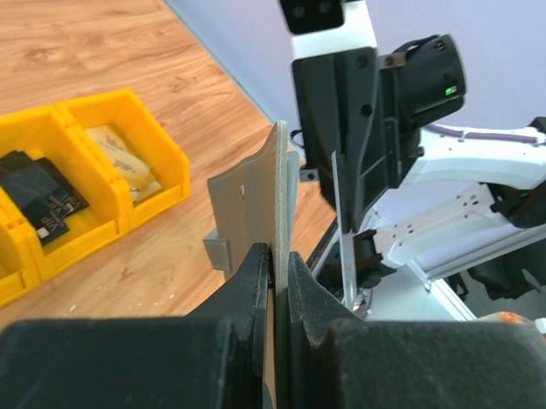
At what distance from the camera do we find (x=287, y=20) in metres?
0.256

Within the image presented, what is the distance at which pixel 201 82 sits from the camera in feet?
2.606

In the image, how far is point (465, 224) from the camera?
0.524m

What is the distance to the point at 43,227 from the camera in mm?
443

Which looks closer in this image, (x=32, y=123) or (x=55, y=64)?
(x=32, y=123)

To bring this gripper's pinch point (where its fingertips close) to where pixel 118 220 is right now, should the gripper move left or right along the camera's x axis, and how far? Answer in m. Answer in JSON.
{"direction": "left", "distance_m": 0.200}

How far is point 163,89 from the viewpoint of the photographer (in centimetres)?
71.2

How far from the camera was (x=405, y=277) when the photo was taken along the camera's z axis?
91.1 cm

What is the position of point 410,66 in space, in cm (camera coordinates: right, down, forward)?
(11.6, -11.6, 30.7)

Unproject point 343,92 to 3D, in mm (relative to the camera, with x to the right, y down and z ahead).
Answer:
(47, -75, 246)

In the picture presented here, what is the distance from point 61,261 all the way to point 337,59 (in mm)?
367

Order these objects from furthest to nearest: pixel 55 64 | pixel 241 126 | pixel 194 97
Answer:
1. pixel 241 126
2. pixel 194 97
3. pixel 55 64

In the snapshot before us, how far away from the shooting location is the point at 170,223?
57.4cm

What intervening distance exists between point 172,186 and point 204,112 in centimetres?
23.2

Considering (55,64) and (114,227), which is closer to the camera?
(114,227)

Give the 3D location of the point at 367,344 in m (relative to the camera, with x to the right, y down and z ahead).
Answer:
(0.008, 0.013, 0.033)

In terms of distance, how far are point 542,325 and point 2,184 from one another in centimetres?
102.1

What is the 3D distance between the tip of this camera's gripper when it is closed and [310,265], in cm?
58.7

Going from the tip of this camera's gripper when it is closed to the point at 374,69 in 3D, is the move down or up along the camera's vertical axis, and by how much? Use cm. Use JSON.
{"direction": "up", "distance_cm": 10.9}

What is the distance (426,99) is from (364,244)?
1.178 ft

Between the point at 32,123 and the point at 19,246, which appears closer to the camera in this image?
the point at 19,246

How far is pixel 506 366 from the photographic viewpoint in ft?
0.102

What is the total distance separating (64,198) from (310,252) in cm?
44.4

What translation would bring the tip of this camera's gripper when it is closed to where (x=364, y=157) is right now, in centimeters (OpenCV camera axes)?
(6.2, -5.4, 11.1)

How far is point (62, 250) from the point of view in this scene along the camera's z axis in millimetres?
416

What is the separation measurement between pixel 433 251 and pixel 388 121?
0.774m

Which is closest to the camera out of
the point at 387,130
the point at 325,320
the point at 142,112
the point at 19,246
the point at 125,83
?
the point at 325,320
